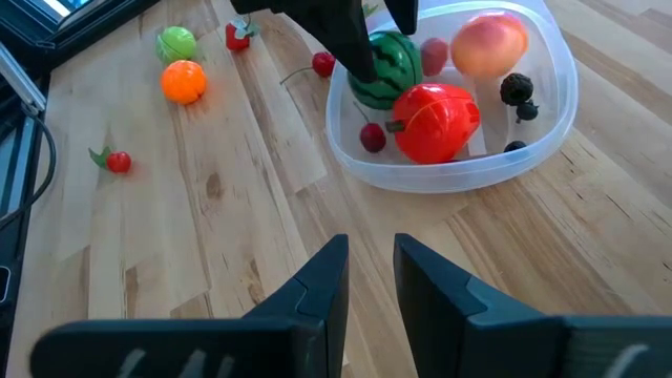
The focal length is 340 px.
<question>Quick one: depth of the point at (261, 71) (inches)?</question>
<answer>16.2 in</answer>
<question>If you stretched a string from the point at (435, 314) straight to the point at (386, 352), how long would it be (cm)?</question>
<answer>17.5 cm</answer>
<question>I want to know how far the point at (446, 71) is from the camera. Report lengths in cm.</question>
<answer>30.7 cm</answer>
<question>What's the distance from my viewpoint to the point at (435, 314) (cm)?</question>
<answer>7.2 cm</answer>
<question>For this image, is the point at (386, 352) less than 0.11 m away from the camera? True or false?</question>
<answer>False</answer>
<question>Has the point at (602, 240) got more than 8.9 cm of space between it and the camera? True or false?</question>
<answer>True</answer>
